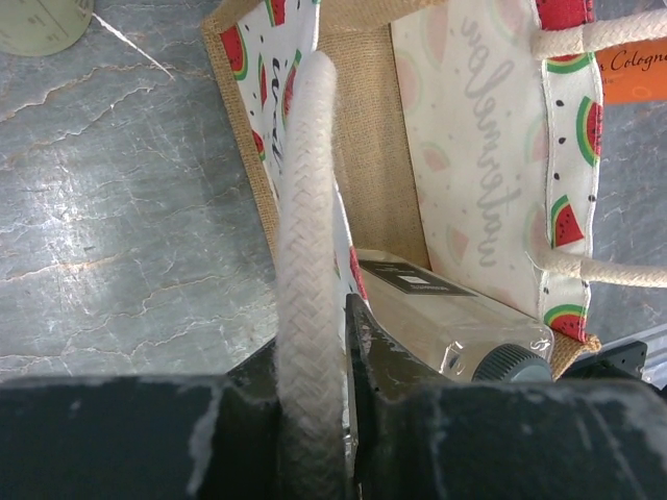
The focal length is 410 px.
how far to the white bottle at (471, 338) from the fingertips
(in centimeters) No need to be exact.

around 7 cm

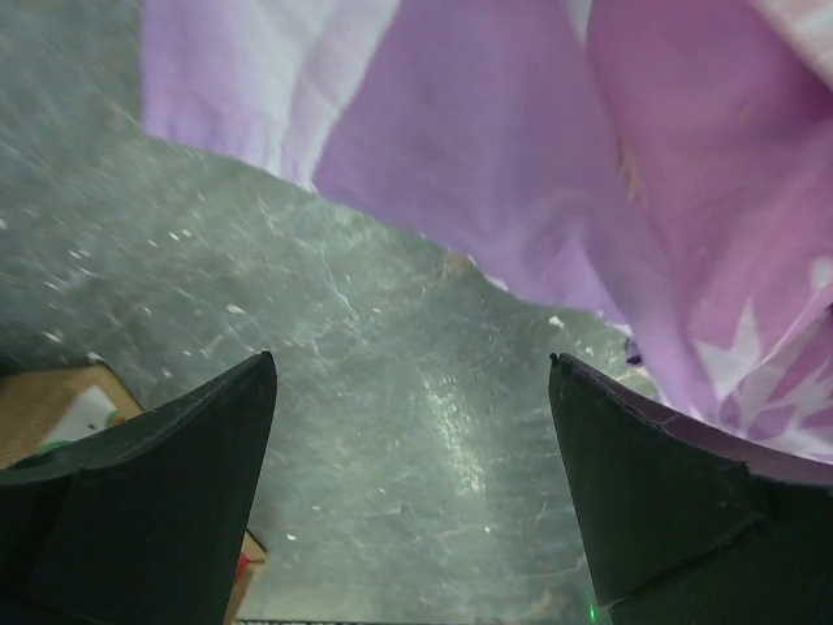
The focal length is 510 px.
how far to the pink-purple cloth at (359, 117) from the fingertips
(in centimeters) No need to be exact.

around 10 cm

